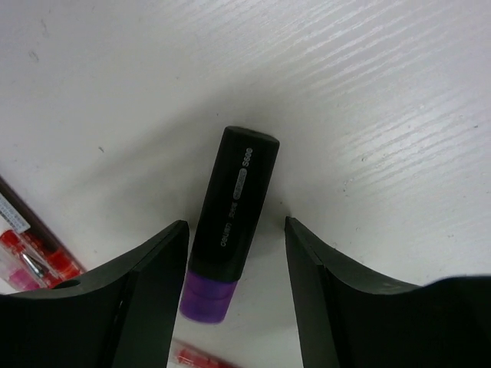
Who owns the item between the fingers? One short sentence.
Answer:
I can't tell who owns it from the photo.
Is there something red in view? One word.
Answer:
Yes
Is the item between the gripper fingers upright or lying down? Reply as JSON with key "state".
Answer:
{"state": "lying down"}
Set the gripper width for the marker @ 234,223: how wide is it, in centimetres?
Answer:
Roughly 2.6 cm
